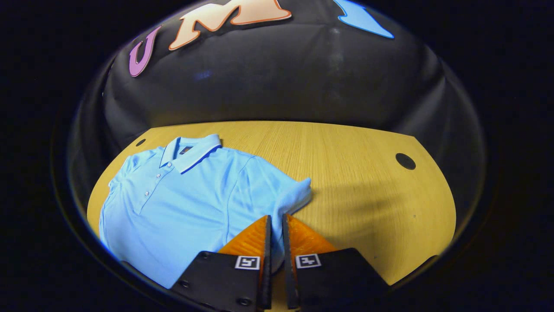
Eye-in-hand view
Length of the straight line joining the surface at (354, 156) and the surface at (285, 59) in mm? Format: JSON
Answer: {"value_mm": 270}
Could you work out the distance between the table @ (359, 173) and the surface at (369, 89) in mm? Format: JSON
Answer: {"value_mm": 243}
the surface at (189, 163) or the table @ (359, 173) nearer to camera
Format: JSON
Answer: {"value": "table @ (359, 173)"}
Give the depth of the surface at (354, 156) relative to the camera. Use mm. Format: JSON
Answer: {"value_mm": 216}
